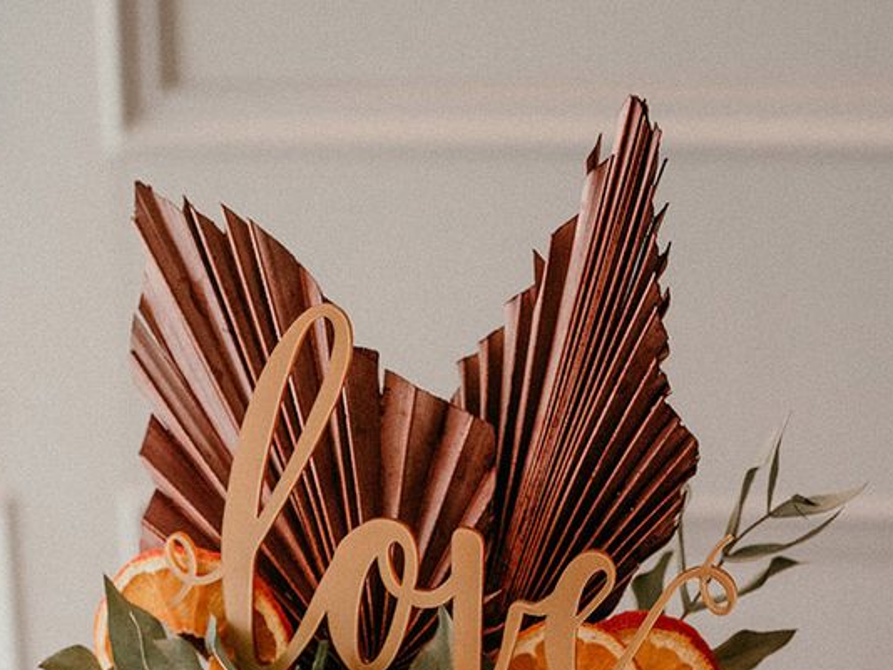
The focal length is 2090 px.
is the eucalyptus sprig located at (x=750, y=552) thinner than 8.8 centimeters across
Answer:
yes
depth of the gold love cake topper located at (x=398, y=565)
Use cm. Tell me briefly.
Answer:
The depth is 57 centimeters.
